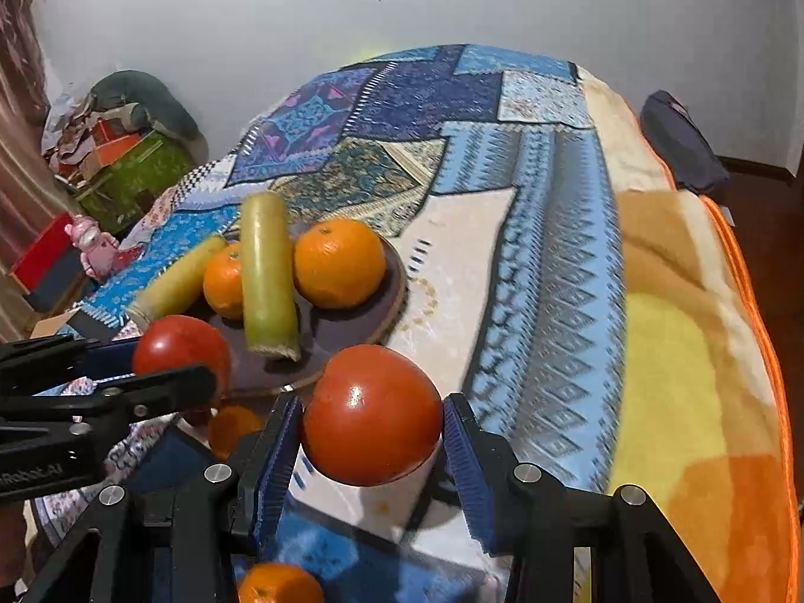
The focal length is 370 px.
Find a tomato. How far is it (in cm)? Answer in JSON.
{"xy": [374, 412], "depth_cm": 10.0}
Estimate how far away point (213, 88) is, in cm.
128.4
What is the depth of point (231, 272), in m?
0.252
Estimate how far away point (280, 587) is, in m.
0.117
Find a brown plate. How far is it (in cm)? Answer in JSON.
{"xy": [327, 331], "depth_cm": 25.1}
